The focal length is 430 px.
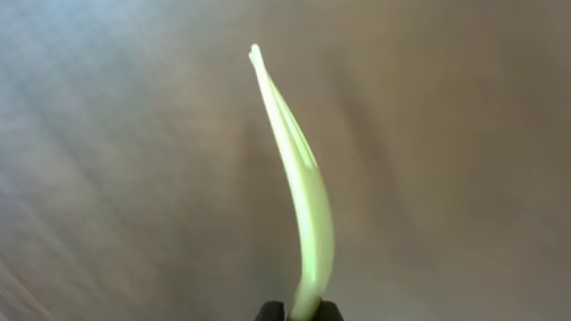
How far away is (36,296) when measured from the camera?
129mm

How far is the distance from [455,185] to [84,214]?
5.22 inches

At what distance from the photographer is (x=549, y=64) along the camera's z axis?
0.175 metres

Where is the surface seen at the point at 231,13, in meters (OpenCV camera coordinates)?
(-0.017, -0.046, 0.138)

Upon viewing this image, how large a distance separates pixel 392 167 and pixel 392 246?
0.030 m

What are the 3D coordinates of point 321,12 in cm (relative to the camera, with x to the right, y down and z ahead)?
(1.2, -5.0, 14.6)

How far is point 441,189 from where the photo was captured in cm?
16.5

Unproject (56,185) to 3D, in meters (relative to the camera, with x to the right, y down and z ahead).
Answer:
(-0.067, 0.007, 0.128)

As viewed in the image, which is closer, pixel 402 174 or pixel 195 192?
pixel 195 192

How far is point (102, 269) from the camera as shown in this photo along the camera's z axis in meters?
0.134

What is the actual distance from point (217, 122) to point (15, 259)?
71mm

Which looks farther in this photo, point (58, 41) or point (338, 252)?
point (338, 252)

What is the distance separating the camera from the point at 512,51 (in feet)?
0.556

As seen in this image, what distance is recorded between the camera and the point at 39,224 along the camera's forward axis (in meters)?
0.128

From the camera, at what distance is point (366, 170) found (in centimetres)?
15.5

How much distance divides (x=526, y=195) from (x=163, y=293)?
0.491ft

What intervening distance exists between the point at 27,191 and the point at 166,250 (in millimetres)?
43

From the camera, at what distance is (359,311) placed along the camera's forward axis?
16.0cm

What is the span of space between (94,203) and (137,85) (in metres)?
0.038

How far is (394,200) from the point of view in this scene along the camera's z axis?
160 millimetres
